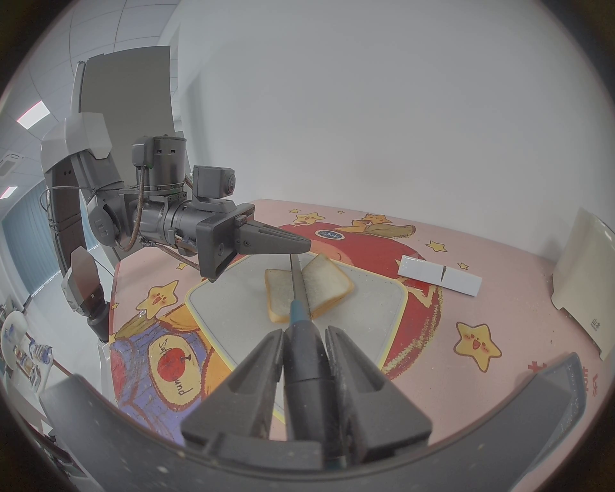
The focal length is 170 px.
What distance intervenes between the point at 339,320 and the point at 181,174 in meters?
0.232

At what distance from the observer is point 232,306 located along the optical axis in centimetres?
19.3

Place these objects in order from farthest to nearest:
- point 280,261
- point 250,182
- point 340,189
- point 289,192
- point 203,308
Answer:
point 250,182, point 289,192, point 340,189, point 280,261, point 203,308

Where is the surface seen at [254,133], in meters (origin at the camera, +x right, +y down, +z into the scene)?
(-0.207, -0.442, 0.559)

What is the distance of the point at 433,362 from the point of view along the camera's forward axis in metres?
0.110

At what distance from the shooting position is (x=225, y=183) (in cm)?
14.1

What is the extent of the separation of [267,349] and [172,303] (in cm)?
22.8

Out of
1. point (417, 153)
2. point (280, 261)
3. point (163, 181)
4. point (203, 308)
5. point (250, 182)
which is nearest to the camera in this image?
point (163, 181)

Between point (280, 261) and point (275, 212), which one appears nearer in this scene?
point (280, 261)

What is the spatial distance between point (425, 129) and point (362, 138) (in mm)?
152

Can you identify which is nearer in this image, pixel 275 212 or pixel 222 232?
pixel 222 232

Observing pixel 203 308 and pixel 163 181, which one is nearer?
pixel 163 181

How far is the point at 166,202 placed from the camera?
139mm

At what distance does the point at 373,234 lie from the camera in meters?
0.329

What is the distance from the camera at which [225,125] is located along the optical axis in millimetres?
631

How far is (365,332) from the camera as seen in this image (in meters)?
0.149

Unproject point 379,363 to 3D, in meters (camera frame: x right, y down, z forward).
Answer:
(0.063, 0.104, 0.120)

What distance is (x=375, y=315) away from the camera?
0.166 meters

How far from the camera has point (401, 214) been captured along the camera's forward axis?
38.7 centimetres

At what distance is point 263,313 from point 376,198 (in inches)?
15.26

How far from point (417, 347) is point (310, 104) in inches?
22.89

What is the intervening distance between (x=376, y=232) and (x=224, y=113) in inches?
33.32

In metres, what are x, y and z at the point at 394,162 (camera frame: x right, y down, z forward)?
(0.210, -0.199, 0.344)
